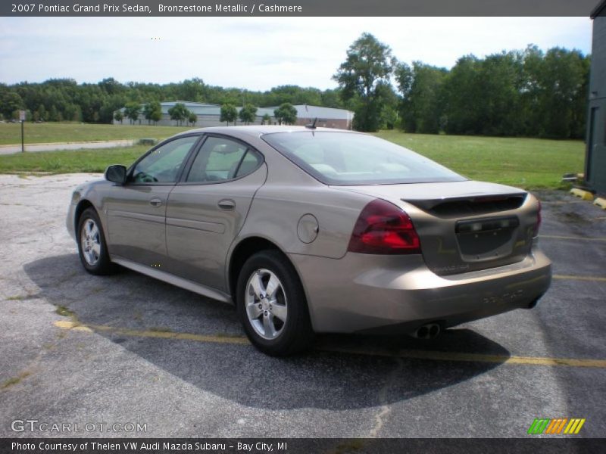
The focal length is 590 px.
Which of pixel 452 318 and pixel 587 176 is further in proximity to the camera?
pixel 587 176

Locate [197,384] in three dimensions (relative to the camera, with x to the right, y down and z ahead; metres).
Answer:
(-0.63, 0.94, 3.52)

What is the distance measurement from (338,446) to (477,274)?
1.36 m

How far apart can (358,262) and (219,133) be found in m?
1.99

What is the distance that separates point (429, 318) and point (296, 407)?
890 millimetres

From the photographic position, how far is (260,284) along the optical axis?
398cm

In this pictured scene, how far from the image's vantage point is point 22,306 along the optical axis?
16.5 ft

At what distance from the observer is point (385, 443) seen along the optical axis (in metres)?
2.87

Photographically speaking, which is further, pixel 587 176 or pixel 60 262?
pixel 587 176

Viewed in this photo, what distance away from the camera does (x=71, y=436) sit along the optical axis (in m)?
2.90

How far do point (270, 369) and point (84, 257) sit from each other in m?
3.29

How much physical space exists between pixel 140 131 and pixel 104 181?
70904 mm

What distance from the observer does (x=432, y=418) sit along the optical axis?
310cm

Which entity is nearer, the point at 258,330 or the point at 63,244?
the point at 258,330

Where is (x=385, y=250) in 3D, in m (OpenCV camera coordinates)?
(0.46, 0.13, 3.31)

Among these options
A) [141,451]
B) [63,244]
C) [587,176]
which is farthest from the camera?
[587,176]

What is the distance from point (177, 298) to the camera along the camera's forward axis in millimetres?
5367

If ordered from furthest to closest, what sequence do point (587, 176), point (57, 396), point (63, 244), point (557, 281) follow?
point (587, 176) → point (63, 244) → point (557, 281) → point (57, 396)

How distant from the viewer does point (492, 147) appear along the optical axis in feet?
172

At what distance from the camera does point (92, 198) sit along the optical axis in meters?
5.96

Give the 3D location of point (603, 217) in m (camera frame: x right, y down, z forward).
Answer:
(5.52, -0.17, 10.85)

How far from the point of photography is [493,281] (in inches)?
140

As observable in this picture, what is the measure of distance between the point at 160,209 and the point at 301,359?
1875 mm
